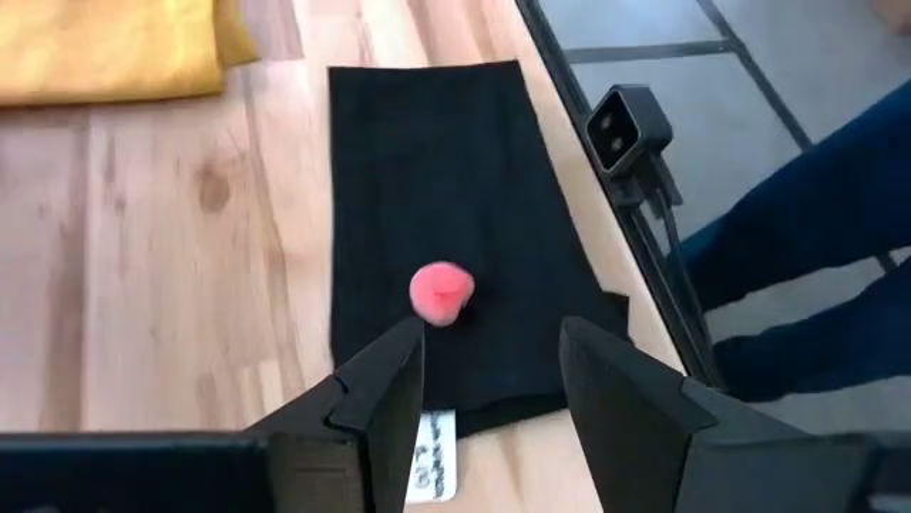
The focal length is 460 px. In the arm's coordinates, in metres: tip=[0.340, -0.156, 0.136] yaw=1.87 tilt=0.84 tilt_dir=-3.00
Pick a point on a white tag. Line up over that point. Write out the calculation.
White tag: pixel (432, 482)
Where the gripper would land: (431, 426)
Error right in the picture: about 0.001 m
Error up in the picture: about -0.027 m
Picture right, in the arm's axes = (cos(yaw), sin(yaw)) = (cos(1.87), sin(1.87)) = (-0.295, 0.956)
Picture up, in the arm's axes = (-sin(yaw), cos(yaw)) = (-0.956, -0.295)
Move = error right * picture right + error up * picture up = 0.001 * (-0.295, 0.956) + (-0.027) * (-0.956, -0.295) = (0.026, 0.009) m
Target = tip + move = (0.340, -0.156) + (0.026, 0.009) = (0.366, -0.147) m
Distance to move = sqrt(0.026^2 + 0.009^2) = 0.028 m
Lined up already (within 0.02 m)? 0.028 >= 0.02, so no
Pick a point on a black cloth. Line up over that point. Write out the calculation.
Black cloth: pixel (444, 180)
Where the gripper would land: (431, 426)
Error right in the picture: about 0.005 m
Error up in the picture: about 0.150 m
Picture right, in the arm's axes = (cos(yaw), sin(yaw)) = (cos(1.87), sin(1.87)) = (-0.295, 0.956)
Picture up, in the arm's axes = (-sin(yaw), cos(yaw)) = (-0.956, -0.295)
Move = error right * picture right + error up * picture up = 0.005 * (-0.295, 0.956) + 0.150 * (-0.956, -0.295) = (-0.145, -0.039) m
Target = tip + move = (0.340, -0.156) + (-0.145, -0.039) = (0.195, -0.195) m
Distance to move = sqrt((-0.145)^2 + (-0.039)^2) = 0.150 m
Lined up already (within 0.02 m)? 0.150 >= 0.02, so no
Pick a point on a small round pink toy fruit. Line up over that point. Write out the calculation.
Small round pink toy fruit: pixel (441, 289)
Where the gripper would land: (431, 426)
Error right in the picture: about 0.001 m
Error up in the picture: about 0.064 m
Picture right, in the arm's axes = (cos(yaw), sin(yaw)) = (cos(1.87), sin(1.87)) = (-0.295, 0.956)
Picture up, in the arm's axes = (-sin(yaw), cos(yaw)) = (-0.956, -0.295)
Move = error right * picture right + error up * picture up = 0.001 * (-0.295, 0.956) + 0.064 * (-0.956, -0.295) = (-0.061, -0.018) m
Target = tip + move = (0.340, -0.156) + (-0.061, -0.018) = (0.279, -0.174) m
Distance to move = sqrt((-0.061)^2 + (-0.018)^2) = 0.064 m
Lined up already (within 0.02 m)? 0.064 >= 0.02, so no
